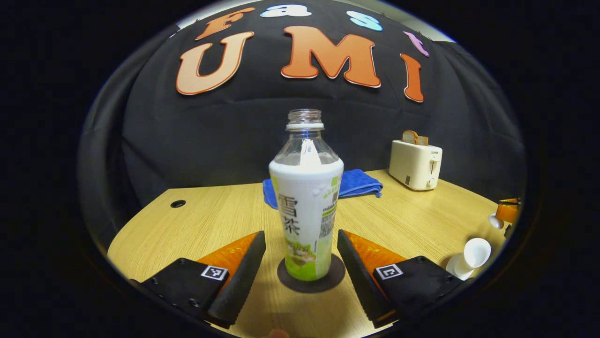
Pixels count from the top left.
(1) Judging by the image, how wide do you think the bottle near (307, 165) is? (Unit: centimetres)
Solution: 4.3cm
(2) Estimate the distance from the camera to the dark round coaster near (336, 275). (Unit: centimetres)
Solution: 13.4cm
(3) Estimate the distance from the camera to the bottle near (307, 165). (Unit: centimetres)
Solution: 8.7cm
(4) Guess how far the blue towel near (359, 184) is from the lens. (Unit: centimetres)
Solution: 37.6cm
